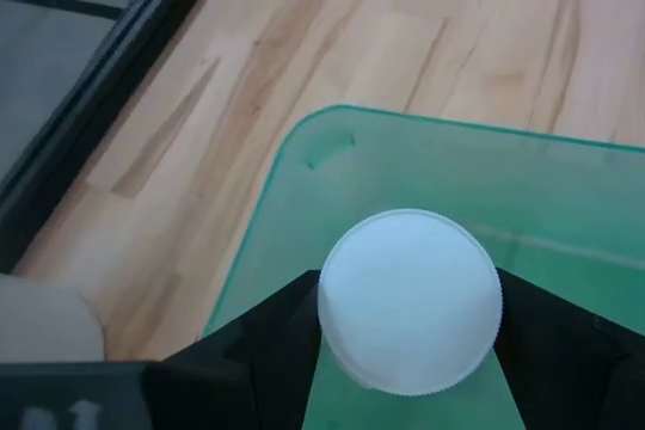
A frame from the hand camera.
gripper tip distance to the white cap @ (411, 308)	18 millimetres
